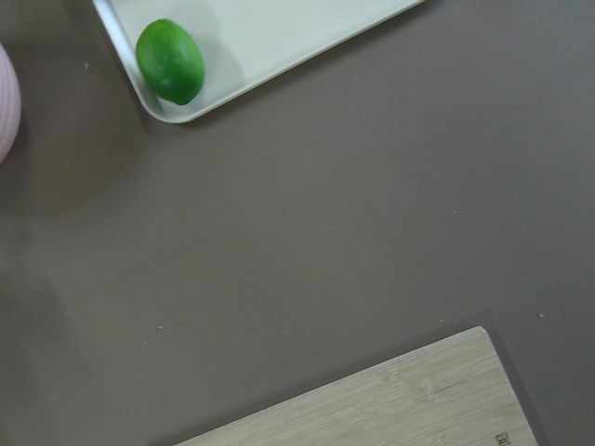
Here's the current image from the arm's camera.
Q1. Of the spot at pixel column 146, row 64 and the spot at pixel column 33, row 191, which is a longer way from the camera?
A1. spot at pixel column 33, row 191

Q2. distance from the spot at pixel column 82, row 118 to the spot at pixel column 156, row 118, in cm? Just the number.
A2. 7.2

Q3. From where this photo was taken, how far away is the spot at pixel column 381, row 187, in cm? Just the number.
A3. 37.7

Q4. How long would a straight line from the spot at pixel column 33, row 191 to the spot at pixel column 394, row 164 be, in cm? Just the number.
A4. 33.5

